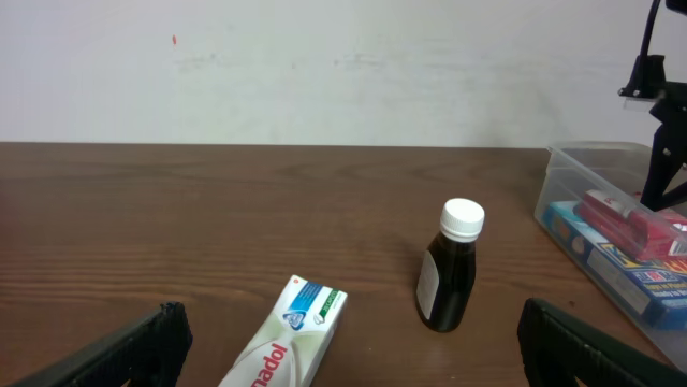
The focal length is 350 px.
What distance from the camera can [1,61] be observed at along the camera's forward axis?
0.528 m

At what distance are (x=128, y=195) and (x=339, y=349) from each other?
36.2cm

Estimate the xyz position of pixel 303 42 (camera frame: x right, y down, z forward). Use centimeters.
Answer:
(-6.7, -23.2, 53.3)

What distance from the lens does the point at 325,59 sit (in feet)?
1.798

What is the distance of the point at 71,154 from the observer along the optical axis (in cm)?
56.0

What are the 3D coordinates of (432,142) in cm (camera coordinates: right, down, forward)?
(15.4, -9.4, 63.2)

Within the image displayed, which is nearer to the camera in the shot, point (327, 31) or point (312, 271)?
point (312, 271)

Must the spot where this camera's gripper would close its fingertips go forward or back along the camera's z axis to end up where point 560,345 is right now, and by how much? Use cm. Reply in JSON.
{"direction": "back", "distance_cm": 1.8}

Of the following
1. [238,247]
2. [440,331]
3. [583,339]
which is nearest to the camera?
[583,339]

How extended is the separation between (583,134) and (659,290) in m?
0.438

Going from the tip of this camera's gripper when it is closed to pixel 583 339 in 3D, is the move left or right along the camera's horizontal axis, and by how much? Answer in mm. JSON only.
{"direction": "right", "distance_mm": 49}

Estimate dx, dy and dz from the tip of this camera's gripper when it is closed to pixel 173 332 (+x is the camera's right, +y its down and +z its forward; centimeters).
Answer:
(-4.3, 0.2, -0.7)

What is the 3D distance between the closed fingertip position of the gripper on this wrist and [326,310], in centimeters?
18.4

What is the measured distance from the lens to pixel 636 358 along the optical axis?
0.202 ft

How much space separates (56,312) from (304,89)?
0.427 meters

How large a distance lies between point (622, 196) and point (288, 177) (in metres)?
0.396

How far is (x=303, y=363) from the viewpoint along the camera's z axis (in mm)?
235

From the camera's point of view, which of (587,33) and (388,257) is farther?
(587,33)

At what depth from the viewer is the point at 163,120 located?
0.586 meters

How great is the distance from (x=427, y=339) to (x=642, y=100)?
0.980 feet

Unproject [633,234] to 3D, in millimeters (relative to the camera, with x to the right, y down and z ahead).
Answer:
(261, 37, 313)

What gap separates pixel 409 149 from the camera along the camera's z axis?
0.625 m

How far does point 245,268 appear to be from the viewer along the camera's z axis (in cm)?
35.2

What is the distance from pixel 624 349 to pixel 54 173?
2.138 ft

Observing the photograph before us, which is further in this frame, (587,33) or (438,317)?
(587,33)

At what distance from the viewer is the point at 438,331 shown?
0.294 metres

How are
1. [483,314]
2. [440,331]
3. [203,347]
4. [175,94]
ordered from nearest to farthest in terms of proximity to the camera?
[203,347]
[440,331]
[483,314]
[175,94]
